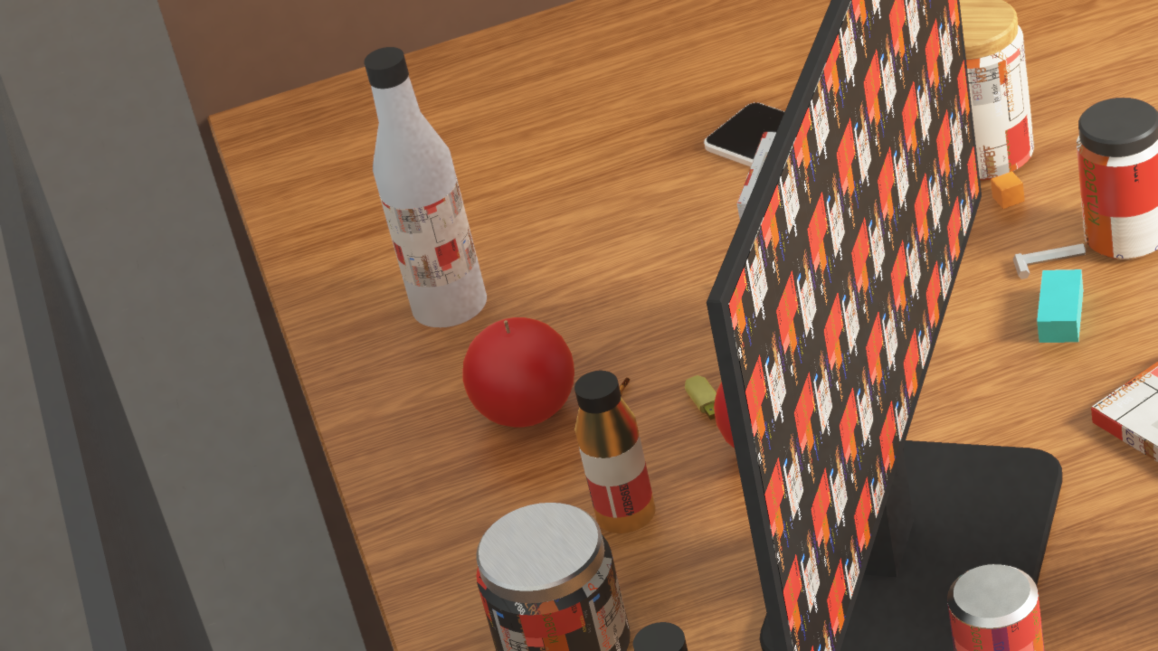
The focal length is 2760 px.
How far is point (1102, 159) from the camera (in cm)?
200.5
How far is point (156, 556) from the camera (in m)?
2.366
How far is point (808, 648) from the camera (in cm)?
157.8
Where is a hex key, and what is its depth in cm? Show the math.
Pixel: (1045, 257)
Edge pixels: (1015, 267), (1085, 253)
Apparent size = √((1085 − 1015)² + (267 − 253)²) = 71 px
True size ≈ 5.5 cm
Depth = focal length × true size / apparent size = 2760 × 5.5 / 71 = 213.8 cm
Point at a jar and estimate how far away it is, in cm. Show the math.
Pixel: (550, 582)
Edge pixels: (482, 600), (616, 568)
Apparent size = √((616 − 482)² + (600 − 568)²) = 138 px
True size ≈ 8.9 cm
Depth = focal length × true size / apparent size = 2760 × 8.9 / 138 = 178.0 cm
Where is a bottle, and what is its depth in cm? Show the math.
Pixel: (612, 455)
Edge pixels: (582, 458), (640, 445)
Apparent size = √((640 − 582)² + (458 − 445)²) = 59 px
True size ≈ 4.1 cm
Depth = focal length × true size / apparent size = 2760 × 4.1 / 59 = 191.8 cm
